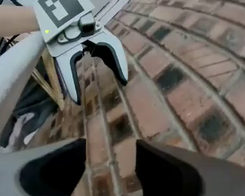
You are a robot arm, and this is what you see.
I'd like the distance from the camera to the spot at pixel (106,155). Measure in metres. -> Measured from the camera, the spot at pixel (106,155) is 0.198 metres away.
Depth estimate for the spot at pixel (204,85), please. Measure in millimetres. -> From the viewpoint of this photo, the spot at pixel (204,85) is 147 millimetres away.
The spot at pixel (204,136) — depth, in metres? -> From where the picture was taken, the spot at pixel (204,136) is about 0.124 metres away.
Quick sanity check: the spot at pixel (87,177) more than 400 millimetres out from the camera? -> No.
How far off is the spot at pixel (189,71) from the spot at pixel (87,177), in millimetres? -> The distance of the spot at pixel (87,177) from the spot at pixel (189,71) is about 265 millimetres.
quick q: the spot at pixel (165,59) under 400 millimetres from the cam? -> Yes.
